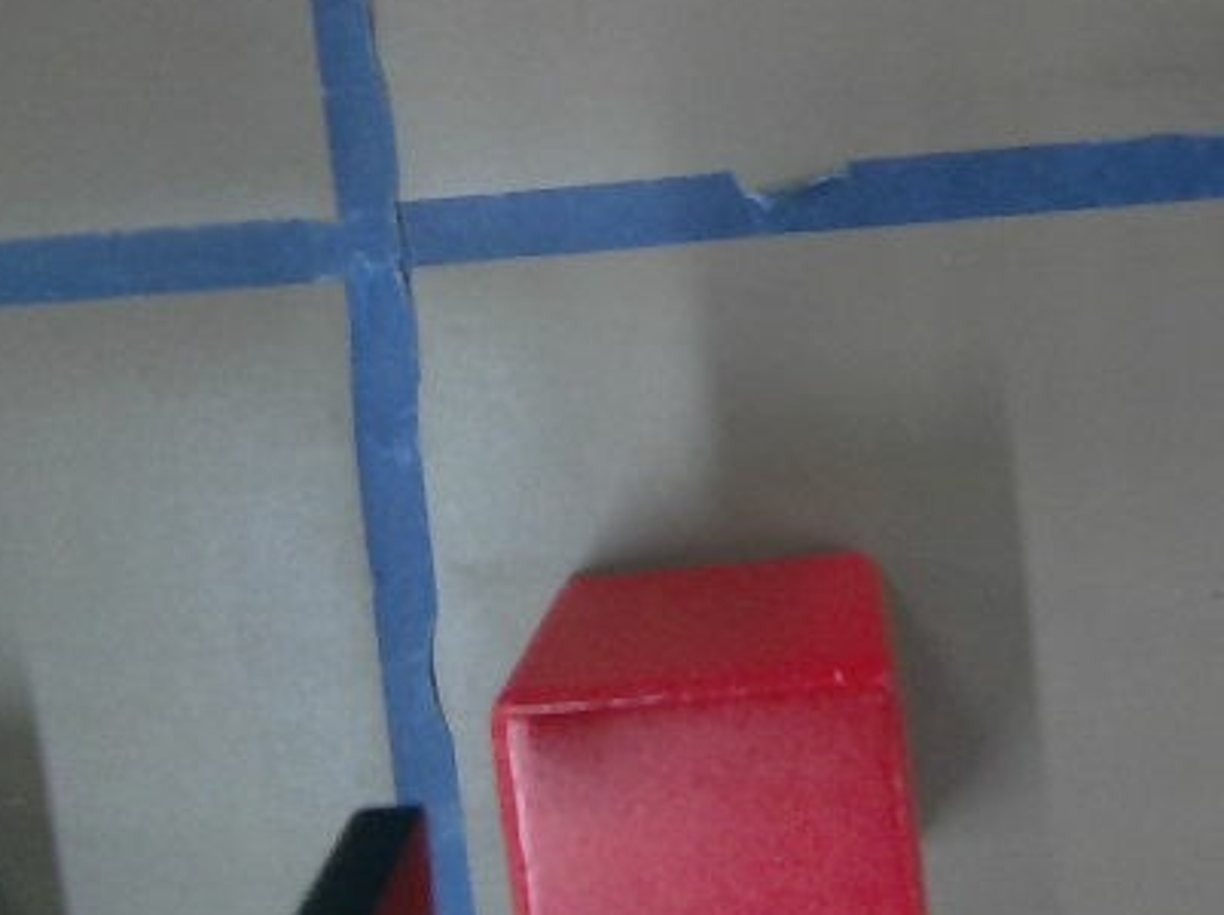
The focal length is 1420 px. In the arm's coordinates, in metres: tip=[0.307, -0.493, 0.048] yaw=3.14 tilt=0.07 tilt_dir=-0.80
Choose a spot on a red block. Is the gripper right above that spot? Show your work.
Red block: pixel (697, 730)
Spot straight below the gripper: (844, 803)
Error right in the picture ~ -0.017 m
Error up in the picture ~ 0.009 m
Picture right, in the arm's axes = (cos(yaw), sin(yaw)) = (cos(3.14), sin(3.14)) = (-1.000, 0.002)
Picture up, in the arm's axes = (-sin(yaw), cos(yaw)) = (-0.002, -1.000)
Move = error right * picture right + error up * picture up = -0.017 * (-1.000, 0.002) + 0.009 * (-0.002, -1.000) = (0.017, -0.009) m
New position = tip + move = (0.307, -0.493) + (0.017, -0.009) = (0.324, -0.502) m
Distance to move = sqrt(0.017**2 + (-0.009)**2) = 0.019 m
Lined up (within 0.02 m)? 0.019 < 0.02, so yes
